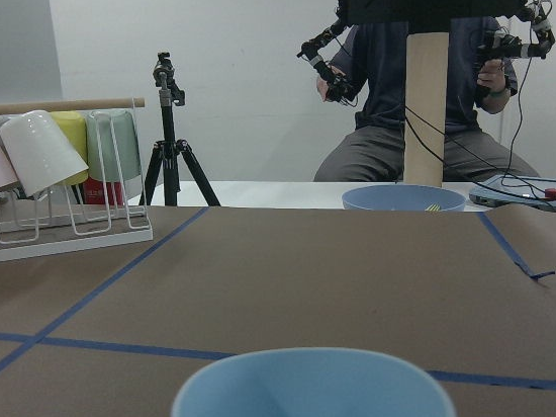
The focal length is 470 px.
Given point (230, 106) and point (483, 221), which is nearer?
point (483, 221)

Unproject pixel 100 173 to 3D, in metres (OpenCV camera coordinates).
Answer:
(-0.227, -0.045, 0.599)

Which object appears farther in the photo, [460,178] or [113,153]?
[460,178]

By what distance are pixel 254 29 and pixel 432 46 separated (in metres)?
1.510

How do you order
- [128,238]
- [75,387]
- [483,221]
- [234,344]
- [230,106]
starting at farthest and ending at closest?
[230,106]
[483,221]
[128,238]
[234,344]
[75,387]

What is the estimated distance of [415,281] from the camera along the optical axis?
0.443 m

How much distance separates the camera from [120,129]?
0.592 metres

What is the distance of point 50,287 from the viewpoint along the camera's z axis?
456 mm

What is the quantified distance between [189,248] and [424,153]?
837mm

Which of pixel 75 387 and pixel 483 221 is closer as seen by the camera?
pixel 75 387

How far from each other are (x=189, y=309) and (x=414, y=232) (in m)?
0.309

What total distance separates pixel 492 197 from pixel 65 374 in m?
0.967

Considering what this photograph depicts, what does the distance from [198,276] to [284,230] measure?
0.169 metres

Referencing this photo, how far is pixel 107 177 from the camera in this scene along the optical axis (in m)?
0.599

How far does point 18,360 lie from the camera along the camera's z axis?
334 mm

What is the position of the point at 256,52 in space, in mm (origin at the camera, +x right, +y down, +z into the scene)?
(-116, -834, 2501)

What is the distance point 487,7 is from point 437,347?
41.62 inches

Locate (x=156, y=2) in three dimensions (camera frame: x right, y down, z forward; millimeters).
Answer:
(-652, -1102, 2495)

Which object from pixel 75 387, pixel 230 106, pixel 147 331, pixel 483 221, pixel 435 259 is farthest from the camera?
pixel 230 106

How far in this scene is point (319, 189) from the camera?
4.208ft

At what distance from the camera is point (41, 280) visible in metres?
0.473

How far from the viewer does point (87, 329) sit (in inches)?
14.76

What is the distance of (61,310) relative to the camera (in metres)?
0.410
